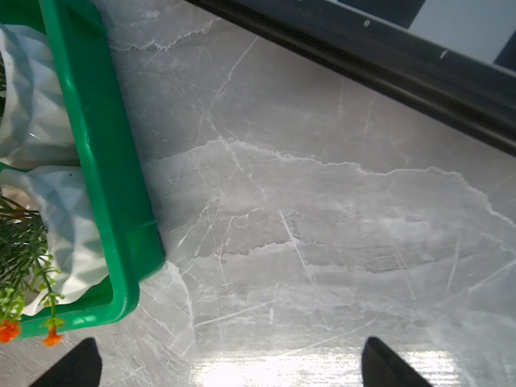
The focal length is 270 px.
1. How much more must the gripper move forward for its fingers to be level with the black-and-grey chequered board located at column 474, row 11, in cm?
Something like 7.1 centimeters.
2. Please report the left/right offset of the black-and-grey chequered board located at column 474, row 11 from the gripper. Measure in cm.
About 10.2 centimeters right, I think.
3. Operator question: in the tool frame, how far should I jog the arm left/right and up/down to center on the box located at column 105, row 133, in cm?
Go 8.9 centimeters left and 4.4 centimeters up.
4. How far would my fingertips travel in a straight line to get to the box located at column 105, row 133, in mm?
I estimate 157 millimeters.
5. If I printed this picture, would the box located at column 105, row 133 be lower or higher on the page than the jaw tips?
In the picture, the box located at column 105, row 133 appears higher than the jaw tips.
